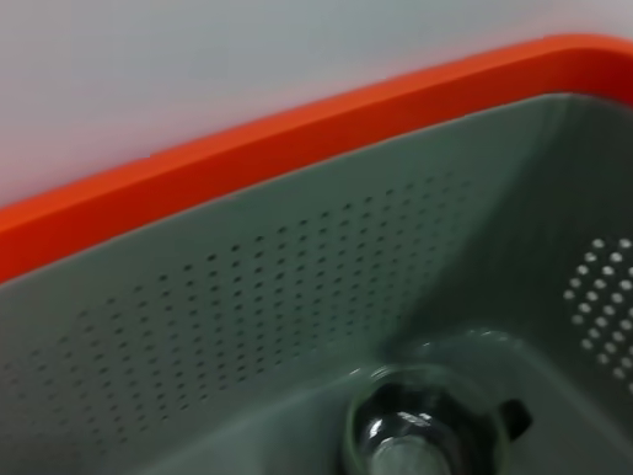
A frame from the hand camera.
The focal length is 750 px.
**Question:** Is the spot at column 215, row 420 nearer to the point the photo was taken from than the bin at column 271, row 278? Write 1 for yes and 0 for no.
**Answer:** 0

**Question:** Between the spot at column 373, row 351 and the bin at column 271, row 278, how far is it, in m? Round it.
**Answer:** The bin at column 271, row 278 and the spot at column 373, row 351 sit about 0.12 m from each other.

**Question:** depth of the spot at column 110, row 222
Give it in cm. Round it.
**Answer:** Looking through the camera, the spot at column 110, row 222 is about 24 cm away.

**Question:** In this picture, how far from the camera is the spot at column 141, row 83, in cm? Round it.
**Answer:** The spot at column 141, row 83 sits 23 cm from the camera.

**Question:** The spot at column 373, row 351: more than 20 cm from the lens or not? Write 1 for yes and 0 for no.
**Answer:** 1

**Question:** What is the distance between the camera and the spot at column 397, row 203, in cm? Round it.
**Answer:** The spot at column 397, row 203 has a depth from the camera of 31 cm.

